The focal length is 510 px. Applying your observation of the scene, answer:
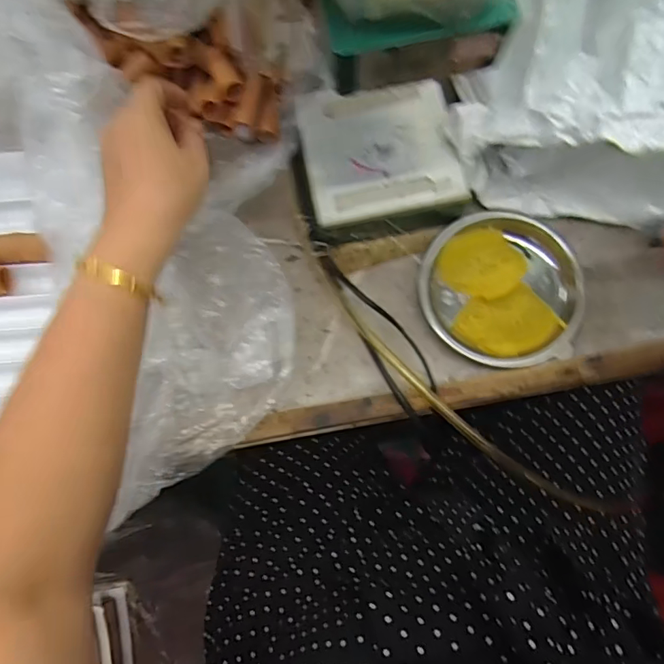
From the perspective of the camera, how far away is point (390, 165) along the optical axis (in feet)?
1.36

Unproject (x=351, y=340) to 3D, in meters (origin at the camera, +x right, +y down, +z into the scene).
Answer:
(0.017, 0.007, 0.438)

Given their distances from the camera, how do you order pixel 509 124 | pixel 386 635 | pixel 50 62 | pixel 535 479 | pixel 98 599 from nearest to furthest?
pixel 386 635 < pixel 50 62 < pixel 509 124 < pixel 535 479 < pixel 98 599

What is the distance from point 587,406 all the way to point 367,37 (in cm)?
39.8

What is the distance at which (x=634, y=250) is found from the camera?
0.43 metres

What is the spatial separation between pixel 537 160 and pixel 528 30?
9.8cm

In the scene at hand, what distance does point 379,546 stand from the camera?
1.307ft

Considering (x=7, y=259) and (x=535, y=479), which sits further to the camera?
(x=535, y=479)

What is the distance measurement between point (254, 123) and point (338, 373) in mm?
235

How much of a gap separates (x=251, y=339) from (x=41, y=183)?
19.2 centimetres

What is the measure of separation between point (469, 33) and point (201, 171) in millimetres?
184

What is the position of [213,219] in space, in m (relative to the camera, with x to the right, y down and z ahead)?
(-0.099, -0.094, 0.424)

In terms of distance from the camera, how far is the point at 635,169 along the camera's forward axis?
434 mm

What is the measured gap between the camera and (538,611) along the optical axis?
0.954ft

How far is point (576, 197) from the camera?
1.460ft

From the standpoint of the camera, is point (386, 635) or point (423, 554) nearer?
point (386, 635)

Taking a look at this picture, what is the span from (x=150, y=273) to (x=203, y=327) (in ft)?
0.34

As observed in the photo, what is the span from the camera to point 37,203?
1.251 feet

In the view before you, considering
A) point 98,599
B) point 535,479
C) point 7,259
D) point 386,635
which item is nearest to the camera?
point 386,635

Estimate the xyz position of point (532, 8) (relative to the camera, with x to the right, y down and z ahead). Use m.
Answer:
(0.152, -0.246, 0.386)

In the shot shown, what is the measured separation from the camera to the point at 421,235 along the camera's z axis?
0.45 m

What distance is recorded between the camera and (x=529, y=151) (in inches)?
15.91

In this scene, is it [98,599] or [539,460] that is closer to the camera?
[539,460]
